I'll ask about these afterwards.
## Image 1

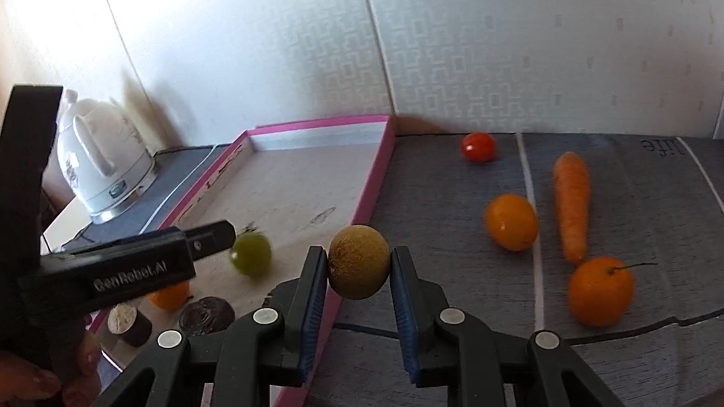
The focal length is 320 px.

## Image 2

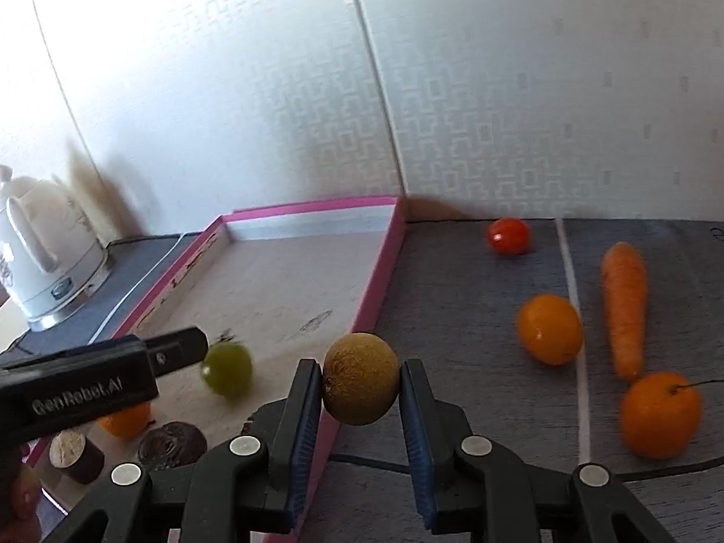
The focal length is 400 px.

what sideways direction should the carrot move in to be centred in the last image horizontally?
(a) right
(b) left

b

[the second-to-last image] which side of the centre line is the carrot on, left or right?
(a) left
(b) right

b

